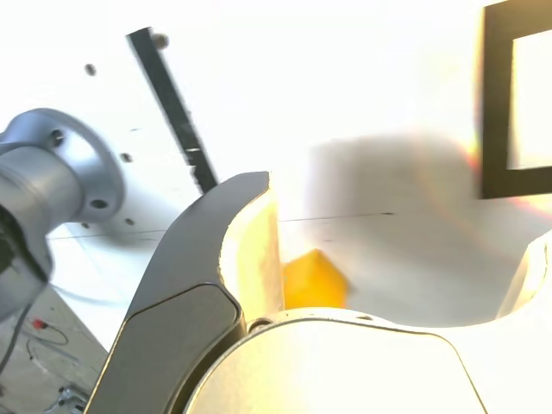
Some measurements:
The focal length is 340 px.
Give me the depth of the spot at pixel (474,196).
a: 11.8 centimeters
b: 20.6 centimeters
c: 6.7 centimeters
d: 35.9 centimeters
b
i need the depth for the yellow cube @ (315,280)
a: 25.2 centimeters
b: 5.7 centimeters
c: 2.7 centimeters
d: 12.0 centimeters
a
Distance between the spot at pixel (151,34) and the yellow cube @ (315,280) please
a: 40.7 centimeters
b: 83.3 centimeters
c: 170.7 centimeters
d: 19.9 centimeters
d
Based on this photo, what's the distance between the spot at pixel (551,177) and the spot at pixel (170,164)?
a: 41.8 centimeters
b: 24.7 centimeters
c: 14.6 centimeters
b
